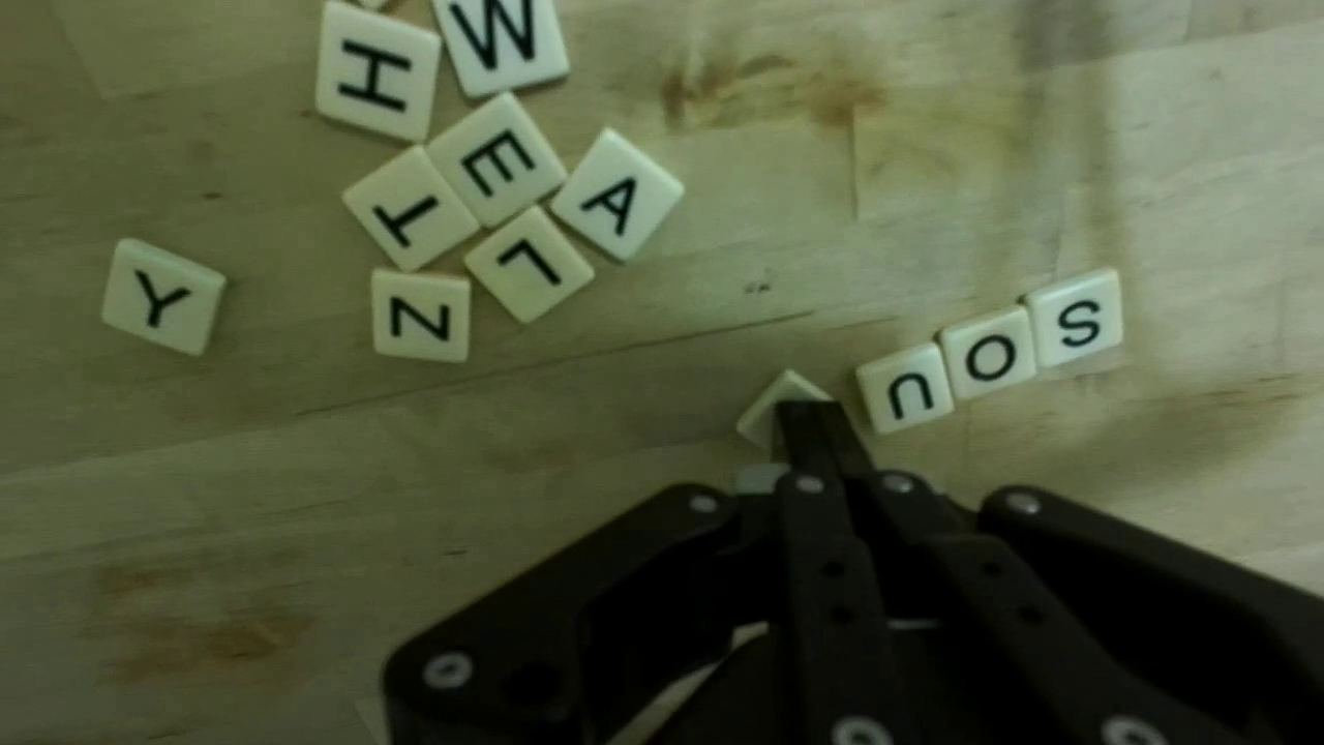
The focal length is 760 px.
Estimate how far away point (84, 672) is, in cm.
20.5
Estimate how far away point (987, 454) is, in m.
0.18
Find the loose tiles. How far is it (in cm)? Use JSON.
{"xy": [519, 285], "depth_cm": 15.0}
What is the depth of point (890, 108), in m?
0.14
